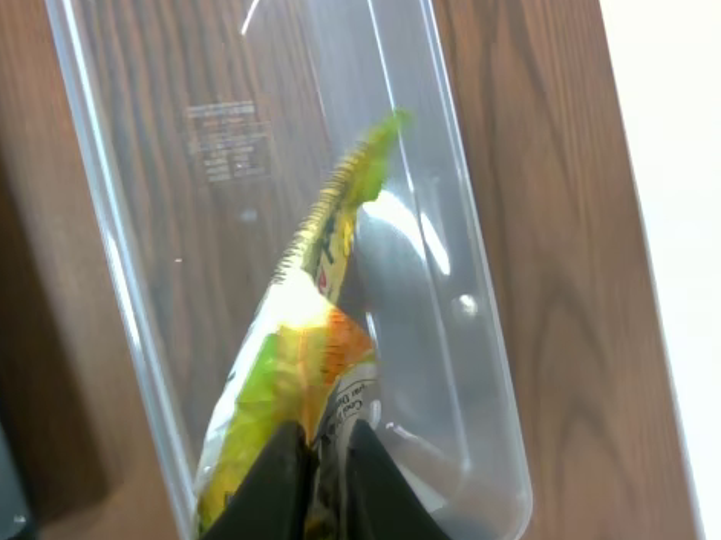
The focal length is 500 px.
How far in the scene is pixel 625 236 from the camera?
38.7cm

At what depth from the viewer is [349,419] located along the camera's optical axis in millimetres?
90

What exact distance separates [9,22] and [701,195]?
42.0 cm

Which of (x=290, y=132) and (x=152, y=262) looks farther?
(x=290, y=132)

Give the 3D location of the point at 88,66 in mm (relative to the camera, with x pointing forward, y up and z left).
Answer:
(226, 97, 130)

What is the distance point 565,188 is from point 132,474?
32.6 cm

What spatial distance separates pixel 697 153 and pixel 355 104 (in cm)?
23.8

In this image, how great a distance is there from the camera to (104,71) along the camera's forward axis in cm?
22.9

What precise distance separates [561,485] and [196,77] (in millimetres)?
349

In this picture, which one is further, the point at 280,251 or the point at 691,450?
the point at 691,450

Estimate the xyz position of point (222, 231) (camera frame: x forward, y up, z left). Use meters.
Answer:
(0.252, 0.020, 0.071)

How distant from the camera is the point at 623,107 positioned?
38.5 centimetres

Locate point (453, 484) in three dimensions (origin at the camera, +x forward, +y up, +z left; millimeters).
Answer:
(238, -101, -44)

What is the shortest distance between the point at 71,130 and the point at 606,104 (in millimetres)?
360

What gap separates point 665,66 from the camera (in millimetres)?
353

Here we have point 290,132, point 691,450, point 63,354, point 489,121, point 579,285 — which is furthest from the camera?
point 691,450

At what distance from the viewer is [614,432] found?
37.7 centimetres

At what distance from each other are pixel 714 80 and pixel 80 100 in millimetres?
373

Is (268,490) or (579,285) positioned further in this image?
(579,285)

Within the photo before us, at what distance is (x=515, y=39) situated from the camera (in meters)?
0.345

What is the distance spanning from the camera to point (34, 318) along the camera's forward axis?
0.216 meters

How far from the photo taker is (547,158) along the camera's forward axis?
1.164ft

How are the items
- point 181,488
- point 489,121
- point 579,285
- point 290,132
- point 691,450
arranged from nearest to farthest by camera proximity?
point 181,488, point 290,132, point 489,121, point 579,285, point 691,450
